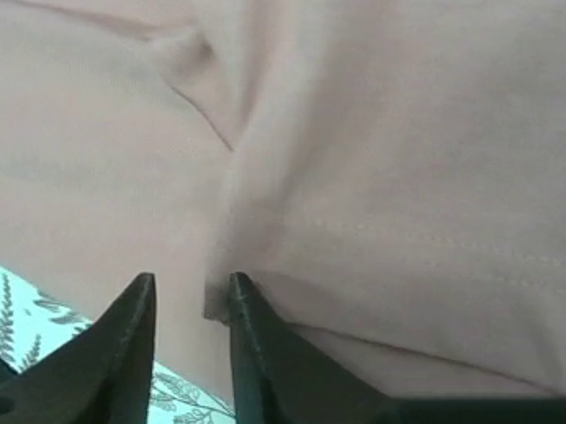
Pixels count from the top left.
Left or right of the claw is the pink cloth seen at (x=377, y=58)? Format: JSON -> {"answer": "right"}
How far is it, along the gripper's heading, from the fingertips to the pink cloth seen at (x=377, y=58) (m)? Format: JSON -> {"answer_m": 0.039}
